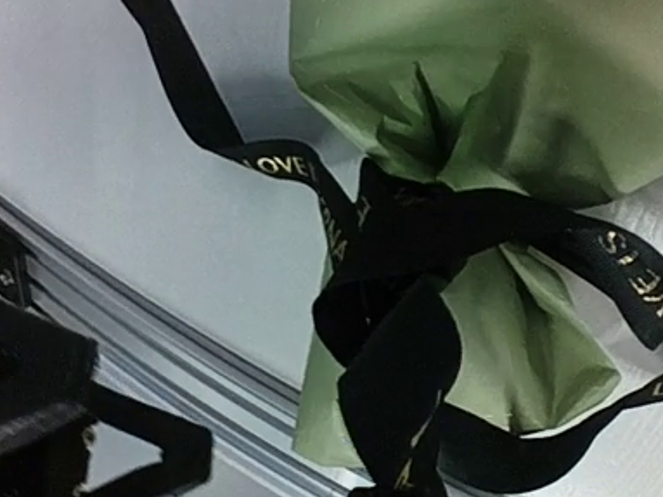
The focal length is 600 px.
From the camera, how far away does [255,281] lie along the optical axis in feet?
1.08

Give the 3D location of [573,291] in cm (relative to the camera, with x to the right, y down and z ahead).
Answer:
(9.9, 1.9, 23.1)

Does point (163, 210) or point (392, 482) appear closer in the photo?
point (392, 482)

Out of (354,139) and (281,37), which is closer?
(354,139)

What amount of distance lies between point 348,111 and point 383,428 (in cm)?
10.4

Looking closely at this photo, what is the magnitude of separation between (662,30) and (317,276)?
0.758ft

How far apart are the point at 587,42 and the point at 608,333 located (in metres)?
0.17

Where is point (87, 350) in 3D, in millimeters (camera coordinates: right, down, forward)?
(-52, 22, 119)

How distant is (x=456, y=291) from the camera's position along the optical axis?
0.20m

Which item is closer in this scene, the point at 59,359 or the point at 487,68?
the point at 59,359

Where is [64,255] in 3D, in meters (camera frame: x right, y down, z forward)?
(-0.205, 0.007, 0.429)

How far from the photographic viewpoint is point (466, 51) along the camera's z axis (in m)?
0.15

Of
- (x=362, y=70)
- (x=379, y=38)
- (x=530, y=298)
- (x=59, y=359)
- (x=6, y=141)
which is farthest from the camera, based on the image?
(x=6, y=141)

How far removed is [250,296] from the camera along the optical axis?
33.8 centimetres

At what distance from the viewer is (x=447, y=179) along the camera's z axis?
0.18 metres

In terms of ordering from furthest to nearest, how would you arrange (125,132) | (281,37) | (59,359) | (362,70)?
(125,132), (281,37), (362,70), (59,359)

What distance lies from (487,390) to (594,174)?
3.76 inches

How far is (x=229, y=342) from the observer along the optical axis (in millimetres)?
367

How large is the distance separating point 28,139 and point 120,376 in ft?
0.62

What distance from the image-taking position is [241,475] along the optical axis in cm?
41.3

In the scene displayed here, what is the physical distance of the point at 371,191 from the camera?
0.19 m

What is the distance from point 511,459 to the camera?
0.22 meters

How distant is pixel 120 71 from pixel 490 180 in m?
0.24
